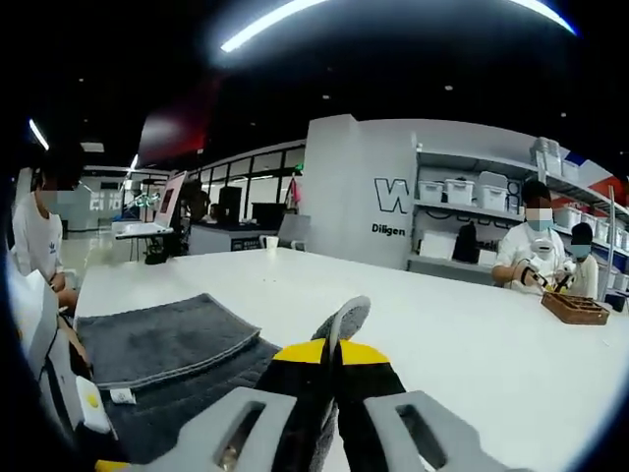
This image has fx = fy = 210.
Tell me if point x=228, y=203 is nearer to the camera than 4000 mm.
Yes.
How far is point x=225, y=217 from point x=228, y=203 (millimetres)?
228 mm.
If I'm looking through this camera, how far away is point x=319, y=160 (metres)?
2.927 m.
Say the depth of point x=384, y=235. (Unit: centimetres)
274.4 cm.
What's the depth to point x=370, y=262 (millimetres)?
2858 mm.
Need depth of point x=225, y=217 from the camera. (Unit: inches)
112.9 in.
